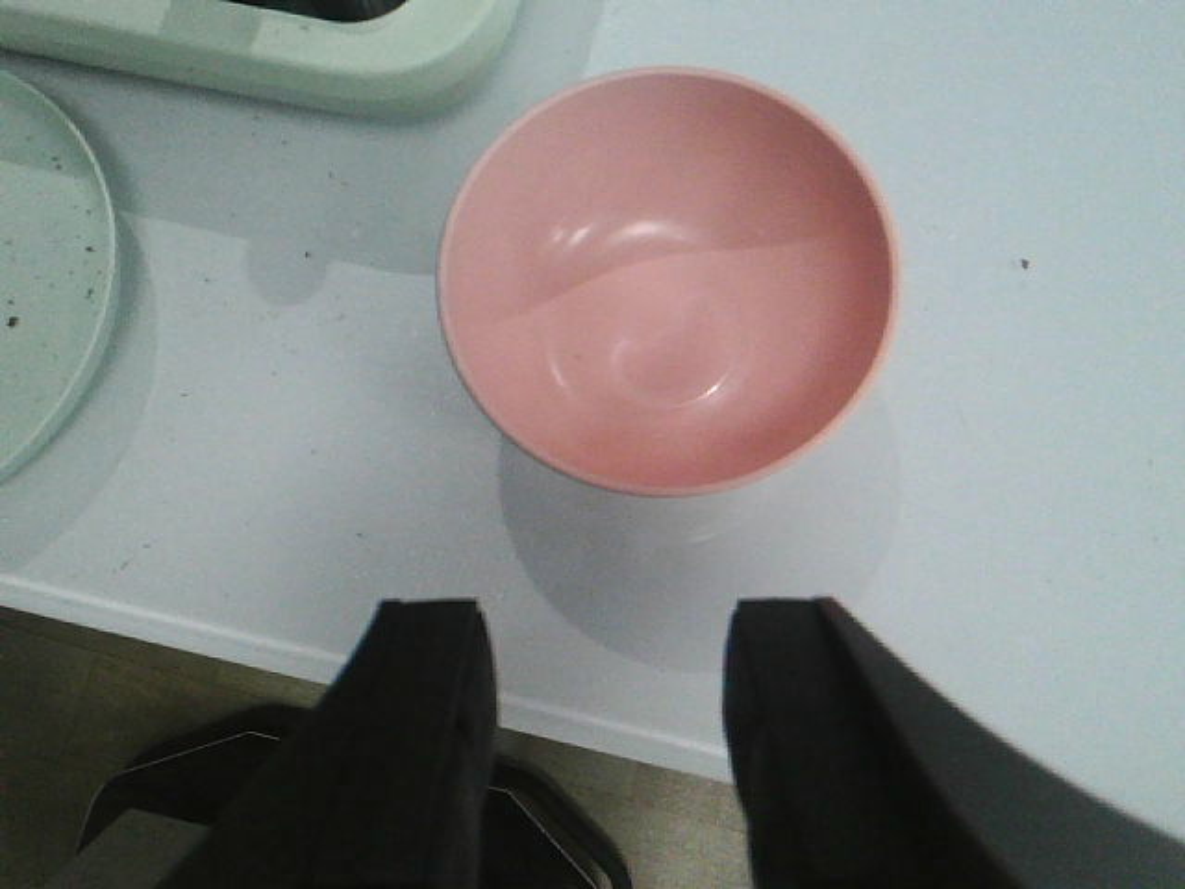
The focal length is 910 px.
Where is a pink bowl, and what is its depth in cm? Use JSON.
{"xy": [669, 278], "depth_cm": 31.6}
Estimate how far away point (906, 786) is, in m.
0.077
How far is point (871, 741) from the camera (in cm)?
8.4
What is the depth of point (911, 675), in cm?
9.0
